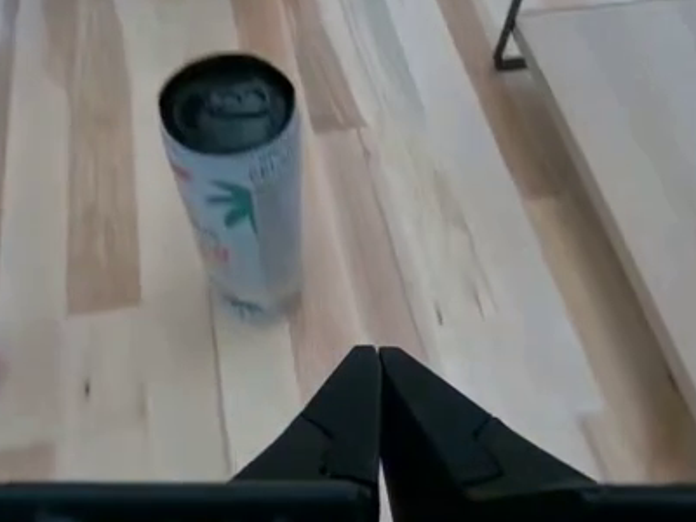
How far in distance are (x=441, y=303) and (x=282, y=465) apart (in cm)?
30.5

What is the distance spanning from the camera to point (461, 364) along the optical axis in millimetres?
340

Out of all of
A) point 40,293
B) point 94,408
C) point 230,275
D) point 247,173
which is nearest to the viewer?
point 247,173

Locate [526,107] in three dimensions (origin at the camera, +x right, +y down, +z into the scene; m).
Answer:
(0.137, -0.119, 0.444)

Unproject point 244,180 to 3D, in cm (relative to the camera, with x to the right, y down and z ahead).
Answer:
(-4.1, -3.2, 22.4)

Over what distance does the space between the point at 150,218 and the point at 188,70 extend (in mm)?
170

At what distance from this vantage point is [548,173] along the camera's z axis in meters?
0.413

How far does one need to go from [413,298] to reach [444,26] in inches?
10.07

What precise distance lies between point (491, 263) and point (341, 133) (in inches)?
5.75

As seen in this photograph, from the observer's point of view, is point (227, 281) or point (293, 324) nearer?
point (227, 281)

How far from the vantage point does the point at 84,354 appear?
0.330 meters

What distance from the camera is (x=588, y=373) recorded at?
0.341m

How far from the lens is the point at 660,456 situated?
0.319 metres

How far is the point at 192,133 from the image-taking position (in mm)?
216

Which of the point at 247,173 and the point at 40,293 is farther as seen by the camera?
the point at 40,293

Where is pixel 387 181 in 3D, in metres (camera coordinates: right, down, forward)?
(0.027, -0.056, 0.402)

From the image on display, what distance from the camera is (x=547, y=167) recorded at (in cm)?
41.5

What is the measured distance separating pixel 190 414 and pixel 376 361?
0.250m

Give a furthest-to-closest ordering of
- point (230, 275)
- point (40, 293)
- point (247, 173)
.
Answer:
point (40, 293) > point (230, 275) > point (247, 173)

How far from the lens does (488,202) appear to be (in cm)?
39.8

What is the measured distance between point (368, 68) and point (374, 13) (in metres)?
0.066

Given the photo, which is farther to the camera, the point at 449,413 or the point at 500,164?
the point at 500,164

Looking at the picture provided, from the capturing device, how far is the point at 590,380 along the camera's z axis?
339 millimetres
